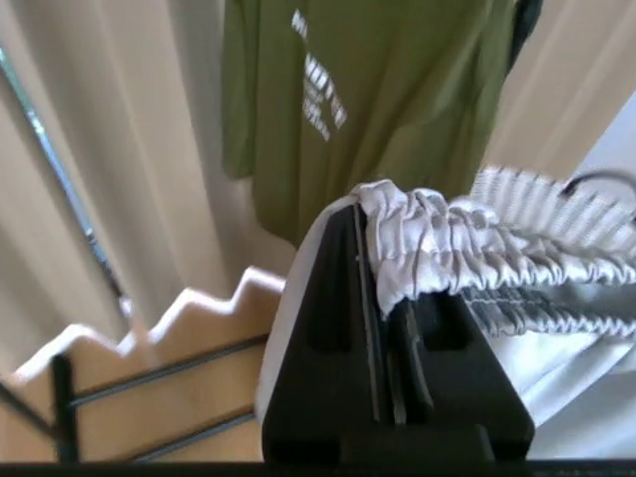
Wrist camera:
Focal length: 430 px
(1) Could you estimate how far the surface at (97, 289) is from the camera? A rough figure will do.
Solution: 89 cm
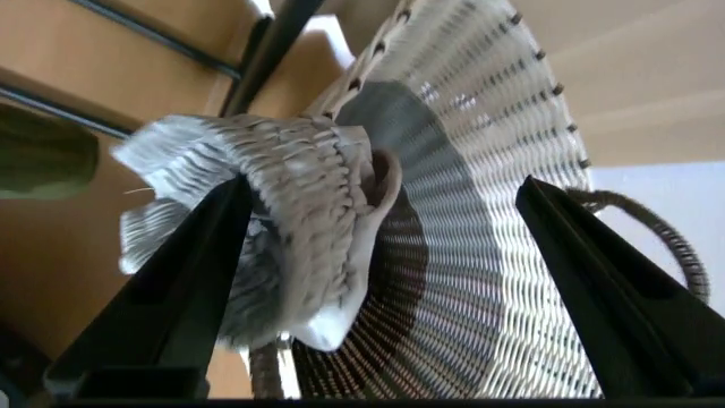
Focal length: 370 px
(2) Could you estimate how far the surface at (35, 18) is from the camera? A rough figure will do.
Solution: 49 cm
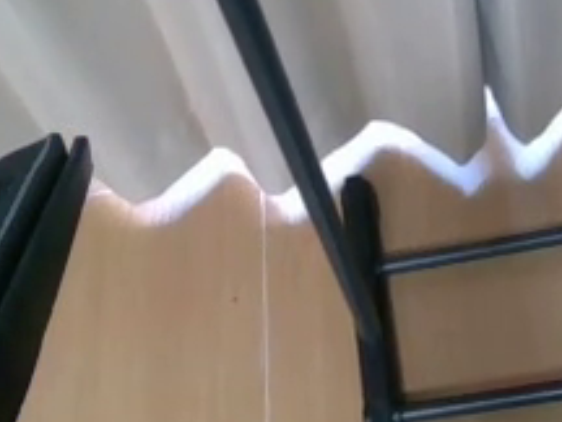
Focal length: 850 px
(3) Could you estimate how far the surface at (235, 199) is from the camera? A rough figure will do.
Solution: 104 cm
